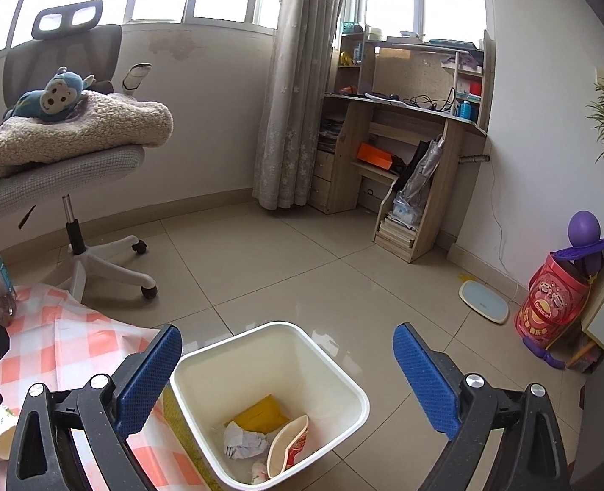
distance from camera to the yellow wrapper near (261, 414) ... 48 centimetres
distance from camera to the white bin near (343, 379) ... 34 centimetres
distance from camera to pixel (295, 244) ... 123 centimetres
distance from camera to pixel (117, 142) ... 47 centimetres
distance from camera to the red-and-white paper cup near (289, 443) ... 38 centimetres
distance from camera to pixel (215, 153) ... 135 centimetres
